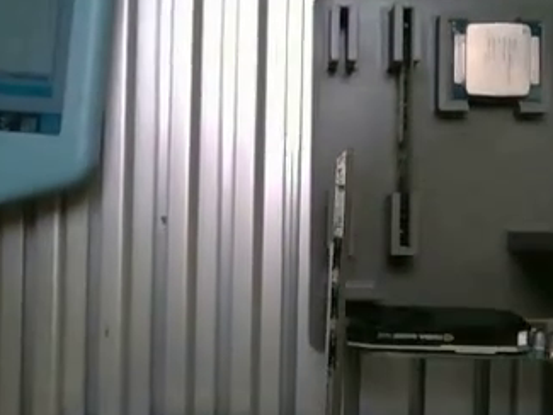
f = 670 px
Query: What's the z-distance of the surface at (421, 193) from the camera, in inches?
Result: 15.8
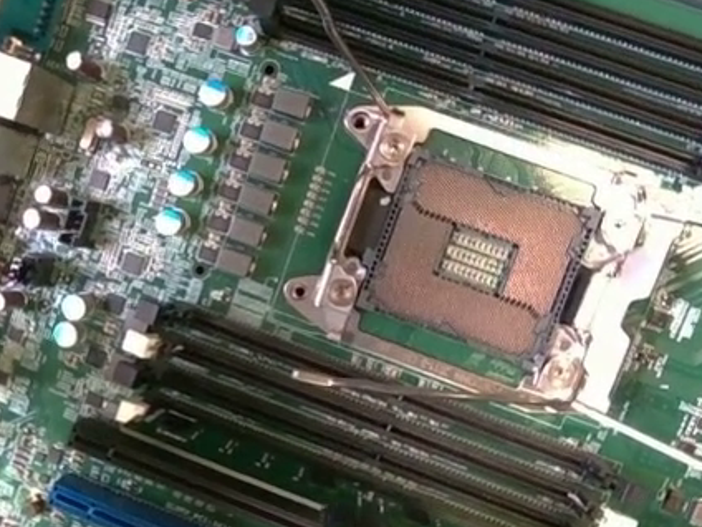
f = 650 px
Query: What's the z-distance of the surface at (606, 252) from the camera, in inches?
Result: 7.9
